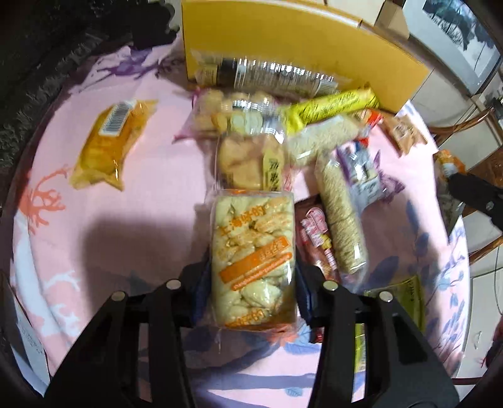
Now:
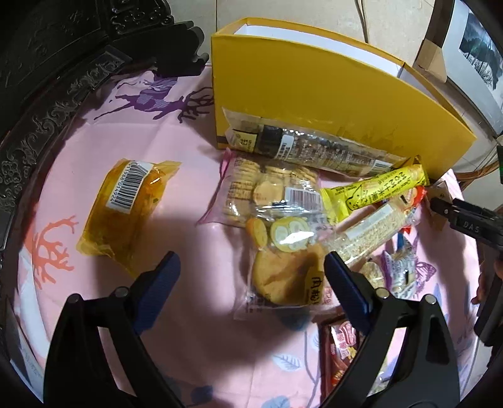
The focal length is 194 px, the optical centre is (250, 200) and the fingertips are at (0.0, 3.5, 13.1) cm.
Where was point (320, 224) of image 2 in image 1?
[273, 124]
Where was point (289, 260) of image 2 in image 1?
[248, 148]
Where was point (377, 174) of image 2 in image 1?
[327, 94]
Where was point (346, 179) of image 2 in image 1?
[299, 101]
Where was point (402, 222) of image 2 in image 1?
[356, 132]
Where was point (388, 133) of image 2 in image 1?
[334, 62]
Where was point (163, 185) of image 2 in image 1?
[145, 119]
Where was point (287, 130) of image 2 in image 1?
[241, 61]
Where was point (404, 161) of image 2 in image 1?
[351, 82]
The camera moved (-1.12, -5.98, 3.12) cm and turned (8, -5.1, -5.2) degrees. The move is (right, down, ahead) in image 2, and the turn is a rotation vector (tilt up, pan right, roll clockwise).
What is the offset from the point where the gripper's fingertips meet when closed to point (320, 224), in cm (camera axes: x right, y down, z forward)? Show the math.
Same point in image 1: (273, 124)
Lens distortion: too large to triangulate
Depth ~ 13.6 cm
Right of the camera ~ 5.1 cm
Down from the camera ~ 1.8 cm
From the fingertips = (right, down, depth) - fingertips = (5.1, 1.8, 13.6) - (0.0, 3.5, 13.1) = (5.1, -1.7, 0.5) cm
Would closing now pinch that exact spot? no
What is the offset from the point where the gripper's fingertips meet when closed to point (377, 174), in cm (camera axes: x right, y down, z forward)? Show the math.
Same point in image 1: (327, 94)
Lens distortion: too large to triangulate
Depth ~ 16.0 cm
Right of the camera ~ 12.5 cm
Down from the camera ~ -2.5 cm
From the fingertips = (right, down, depth) - fingertips = (12.5, -2.5, 16.0) - (0.0, 3.5, 13.1) = (12.5, -6.0, 2.9) cm
Would closing now pinch that exact spot? no
